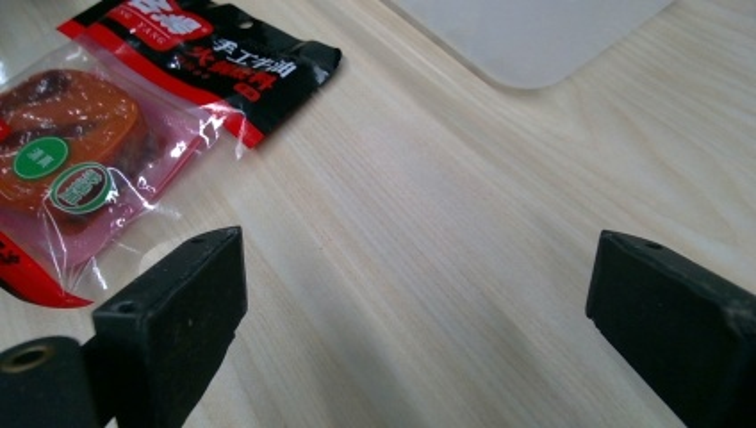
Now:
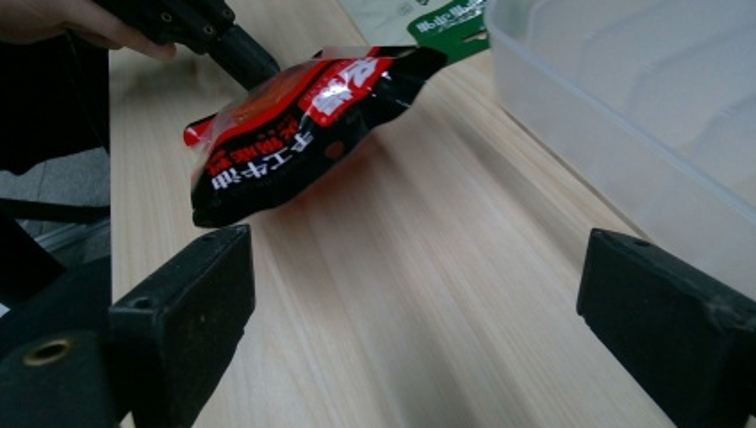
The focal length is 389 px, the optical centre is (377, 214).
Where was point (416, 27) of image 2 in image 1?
out of view
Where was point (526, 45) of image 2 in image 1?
out of view
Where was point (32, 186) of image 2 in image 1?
out of view
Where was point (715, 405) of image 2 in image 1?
on the gripper
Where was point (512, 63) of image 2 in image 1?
out of view
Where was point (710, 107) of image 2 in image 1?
out of view
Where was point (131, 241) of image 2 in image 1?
out of view
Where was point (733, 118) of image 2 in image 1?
out of view
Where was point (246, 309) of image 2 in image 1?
on the gripper
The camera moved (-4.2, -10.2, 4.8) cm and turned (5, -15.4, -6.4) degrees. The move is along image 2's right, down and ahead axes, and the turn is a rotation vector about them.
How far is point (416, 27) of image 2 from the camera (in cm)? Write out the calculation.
In image 1: out of view, so can't triangulate
Depth ~ 26.4 cm
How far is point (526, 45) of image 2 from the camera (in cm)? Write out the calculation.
In image 1: out of view, so can't triangulate
Depth ~ 16.2 cm
